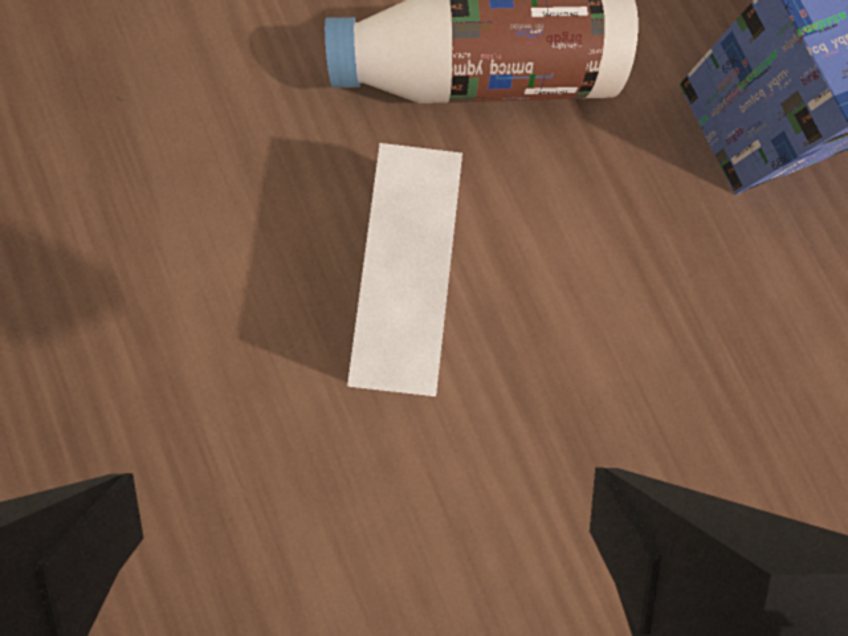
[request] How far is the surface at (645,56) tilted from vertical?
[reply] 90 degrees
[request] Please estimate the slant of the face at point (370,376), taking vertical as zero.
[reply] 90 degrees
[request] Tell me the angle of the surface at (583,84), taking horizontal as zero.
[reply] 78 degrees
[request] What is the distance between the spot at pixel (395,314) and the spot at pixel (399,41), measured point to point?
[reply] 12.5cm
